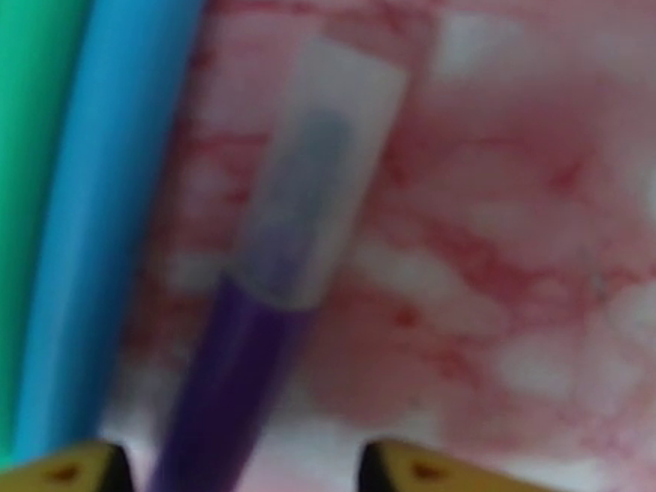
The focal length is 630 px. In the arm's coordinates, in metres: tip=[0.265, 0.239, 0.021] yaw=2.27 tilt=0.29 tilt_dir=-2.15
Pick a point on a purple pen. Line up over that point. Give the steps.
Purple pen: at (230, 396)
Spot straight below the gripper: (267, 446)
Gap right in the image ~ -0.006 m
Gap up in the image ~ 0.013 m
Image right, in the arm's axes = (cos(yaw), sin(yaw)) = (cos(2.27), sin(2.27)) = (-0.644, 0.765)
Image up, in the arm's axes = (-sin(yaw), cos(yaw)) = (-0.765, -0.644)
Move = gap right * image right + gap up * image up = -0.006 * (-0.644, 0.765) + 0.013 * (-0.765, -0.644) = (-0.006, -0.013) m
New position = tip + move = (0.265, 0.239) + (-0.006, -0.013) = (0.259, 0.226) m
Length of the move = sqrt((-0.006)**2 + (-0.013)**2) = 0.014 m
Lined up to begin with (within 0.02 m)? 0.014 < 0.02, so yes
